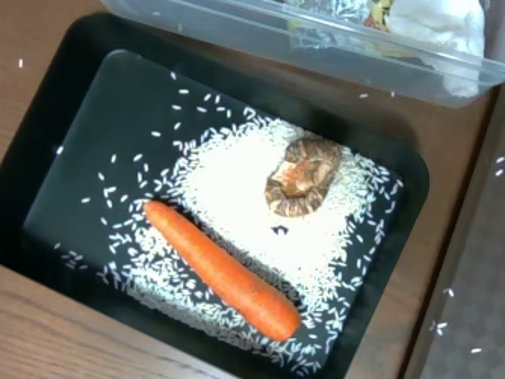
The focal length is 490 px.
If held right in front of the wrist camera, which would block more of the view, the carrot or the black tray seen at x=103, y=35?
[A] the black tray
[B] the carrot

[A]

If the length of the black tray seen at x=103, y=35 is found by multiplying the length of the carrot by some factor, would a factor bigger than 1 be wrong?
[A] yes
[B] no

[B]

Suppose a robot must pull the black tray seen at x=103, y=35, not push it, so it lines up with the image centre. Which side of the black tray seen at x=103, y=35 should the gripper hold, left or right?
[A] left
[B] right

[B]

